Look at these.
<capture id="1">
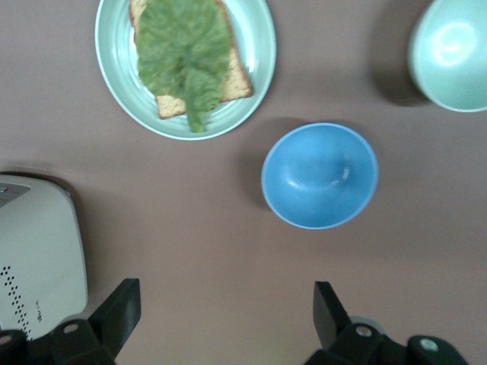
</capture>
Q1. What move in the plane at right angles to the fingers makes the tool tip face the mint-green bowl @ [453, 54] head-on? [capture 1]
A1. 245 mm to the right, 196 mm up

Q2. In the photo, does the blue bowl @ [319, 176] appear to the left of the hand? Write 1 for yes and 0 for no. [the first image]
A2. 0

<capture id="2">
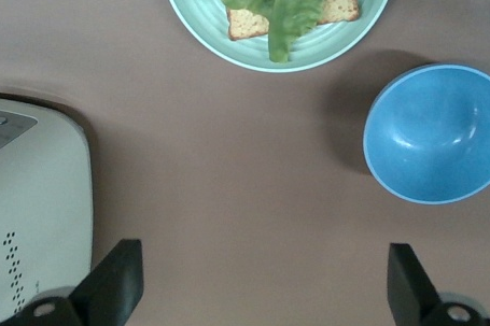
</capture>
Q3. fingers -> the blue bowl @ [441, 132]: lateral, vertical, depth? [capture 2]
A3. 157 mm to the right, 16 mm up, 250 mm forward

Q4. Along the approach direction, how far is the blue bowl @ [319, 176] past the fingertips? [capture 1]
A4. 235 mm

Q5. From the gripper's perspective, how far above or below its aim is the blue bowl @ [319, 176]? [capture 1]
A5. 55 mm up

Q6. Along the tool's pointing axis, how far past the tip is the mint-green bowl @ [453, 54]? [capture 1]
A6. 186 mm

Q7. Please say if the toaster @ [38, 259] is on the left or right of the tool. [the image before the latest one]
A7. Left

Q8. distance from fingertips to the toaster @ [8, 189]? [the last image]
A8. 248 mm

